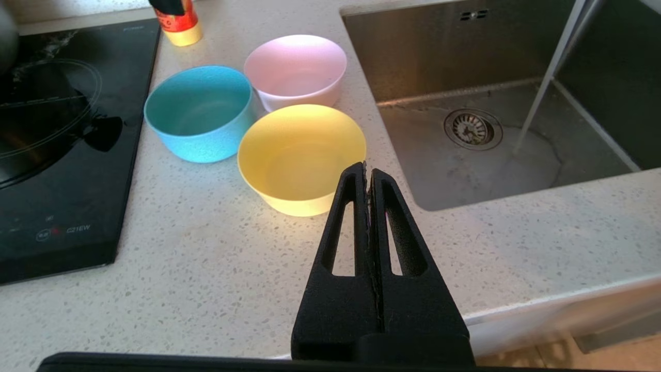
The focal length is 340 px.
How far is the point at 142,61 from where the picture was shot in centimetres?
48.2

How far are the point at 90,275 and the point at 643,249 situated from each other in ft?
1.639

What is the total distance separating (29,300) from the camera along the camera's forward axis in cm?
29.1

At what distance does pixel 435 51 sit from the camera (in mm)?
658

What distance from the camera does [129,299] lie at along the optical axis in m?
0.289

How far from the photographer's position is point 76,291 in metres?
0.294

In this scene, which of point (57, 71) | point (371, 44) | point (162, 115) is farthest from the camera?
point (371, 44)

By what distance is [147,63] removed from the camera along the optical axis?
18.77 inches

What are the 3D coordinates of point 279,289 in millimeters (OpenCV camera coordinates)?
(-48, 85, 289)

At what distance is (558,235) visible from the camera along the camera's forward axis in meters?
0.306

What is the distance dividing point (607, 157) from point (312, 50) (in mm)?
574

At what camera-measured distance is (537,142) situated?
637 mm

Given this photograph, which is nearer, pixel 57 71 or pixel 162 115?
pixel 162 115

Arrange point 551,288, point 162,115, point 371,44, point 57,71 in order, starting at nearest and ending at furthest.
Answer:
point 551,288 < point 162,115 < point 57,71 < point 371,44

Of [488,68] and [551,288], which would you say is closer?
[551,288]

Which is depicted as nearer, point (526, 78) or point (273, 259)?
point (273, 259)

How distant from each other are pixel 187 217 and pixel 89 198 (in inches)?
4.43

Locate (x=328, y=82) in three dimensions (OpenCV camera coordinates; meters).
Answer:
(-0.008, -0.138, 0.425)

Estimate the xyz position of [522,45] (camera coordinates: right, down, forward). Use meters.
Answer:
(0.383, -0.298, 0.680)

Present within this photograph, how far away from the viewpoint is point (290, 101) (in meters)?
0.372

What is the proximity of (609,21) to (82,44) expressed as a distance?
2.953 feet

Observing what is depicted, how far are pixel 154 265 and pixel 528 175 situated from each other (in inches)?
23.62

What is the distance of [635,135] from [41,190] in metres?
0.890
